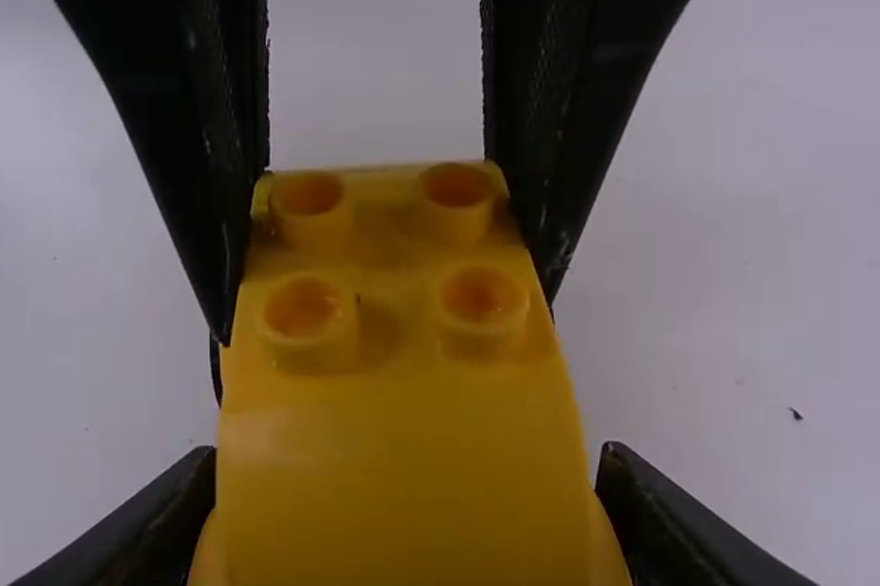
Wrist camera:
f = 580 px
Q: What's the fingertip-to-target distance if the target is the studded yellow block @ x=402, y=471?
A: 0.044 metres, roughly.
